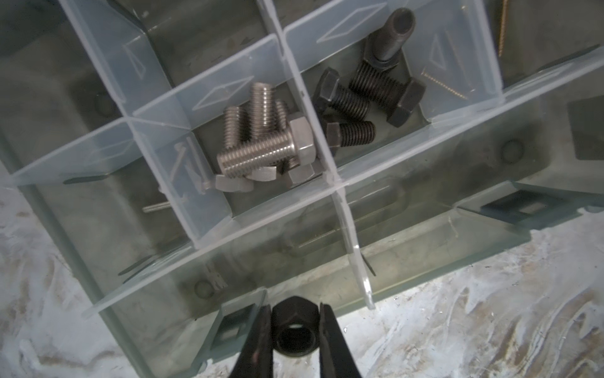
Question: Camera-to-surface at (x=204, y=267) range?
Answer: It's 16.6 centimeters away.

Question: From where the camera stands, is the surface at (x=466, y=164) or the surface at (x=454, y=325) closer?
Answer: Going with the surface at (x=466, y=164).

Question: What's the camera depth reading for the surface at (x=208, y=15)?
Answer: Somewhere near 13.3 centimeters.

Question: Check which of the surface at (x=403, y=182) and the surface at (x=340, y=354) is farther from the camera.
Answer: Probably the surface at (x=403, y=182).

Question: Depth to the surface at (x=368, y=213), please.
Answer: 15.5 centimeters or so.

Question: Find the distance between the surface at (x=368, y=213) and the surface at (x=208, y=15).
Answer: I get 16.0 centimeters.

